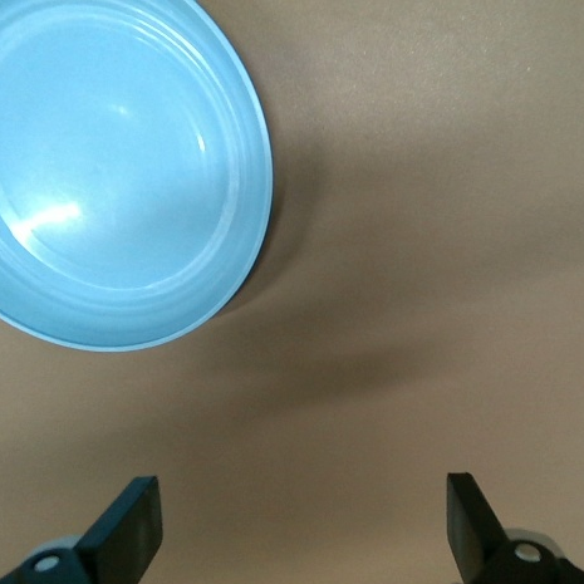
<question>Please report the left/right offset of the blue plate seen at (96, 177) from the gripper. In centimetres, please. Leave out the unit. Use signs: + is right.</question>
<answer>-11.8</answer>
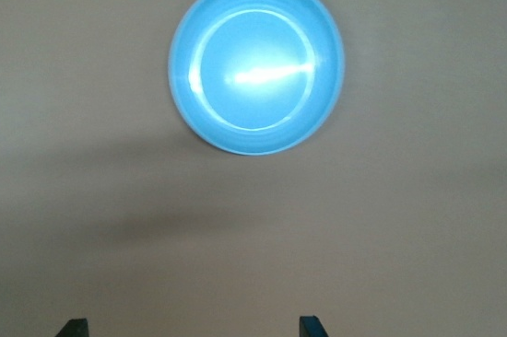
<question>Please report the left/right offset of the blue plate seen at (255, 64) from the gripper. In centimetres, please. Leave out the unit. Count right as positive.</question>
<answer>5.8</answer>
